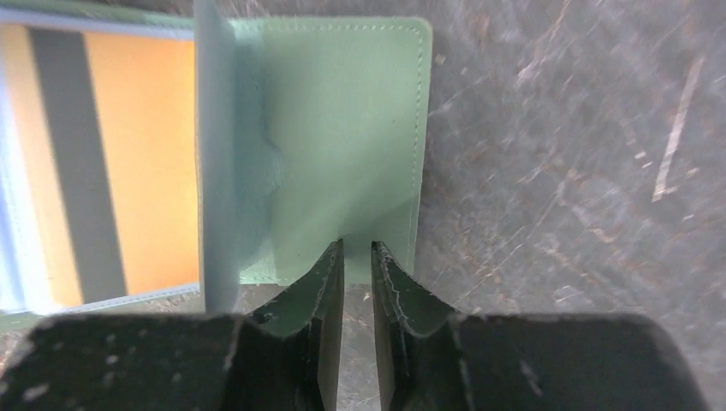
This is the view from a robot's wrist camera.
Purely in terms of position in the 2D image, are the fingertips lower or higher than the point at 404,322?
higher

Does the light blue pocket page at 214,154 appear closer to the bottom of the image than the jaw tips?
no

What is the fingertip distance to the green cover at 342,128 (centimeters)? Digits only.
4.9

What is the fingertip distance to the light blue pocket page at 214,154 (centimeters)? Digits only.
6.4

